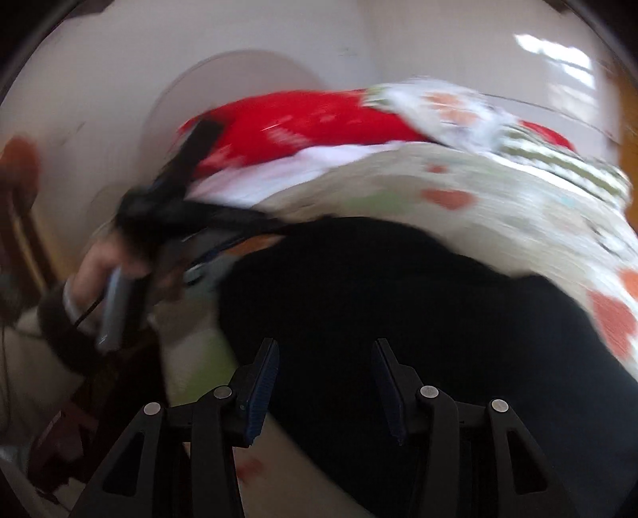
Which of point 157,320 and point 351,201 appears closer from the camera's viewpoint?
point 157,320

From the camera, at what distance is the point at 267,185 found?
0.527 metres

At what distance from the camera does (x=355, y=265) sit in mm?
191

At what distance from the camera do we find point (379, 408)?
0.411 ft

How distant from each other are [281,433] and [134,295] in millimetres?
151

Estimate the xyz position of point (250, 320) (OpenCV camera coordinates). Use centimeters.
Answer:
(-5.8, 3.2, 19.7)

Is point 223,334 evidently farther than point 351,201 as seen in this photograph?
No

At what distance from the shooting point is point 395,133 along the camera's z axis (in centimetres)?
63.4

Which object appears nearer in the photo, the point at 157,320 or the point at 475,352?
the point at 475,352

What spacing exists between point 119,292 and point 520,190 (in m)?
0.566

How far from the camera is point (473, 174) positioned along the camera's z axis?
371 millimetres

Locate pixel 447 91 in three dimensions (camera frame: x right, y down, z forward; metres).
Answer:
(0.405, -0.611, 0.525)

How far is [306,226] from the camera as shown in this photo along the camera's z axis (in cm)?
24.4

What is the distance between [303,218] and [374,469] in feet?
1.052

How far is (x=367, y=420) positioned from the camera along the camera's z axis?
123mm

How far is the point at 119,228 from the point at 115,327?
8.1 centimetres

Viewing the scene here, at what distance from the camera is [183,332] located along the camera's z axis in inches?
8.59

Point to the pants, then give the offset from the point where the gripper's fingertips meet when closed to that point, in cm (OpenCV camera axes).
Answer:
(419,299), offset (6.6, -2.5, 3.0)
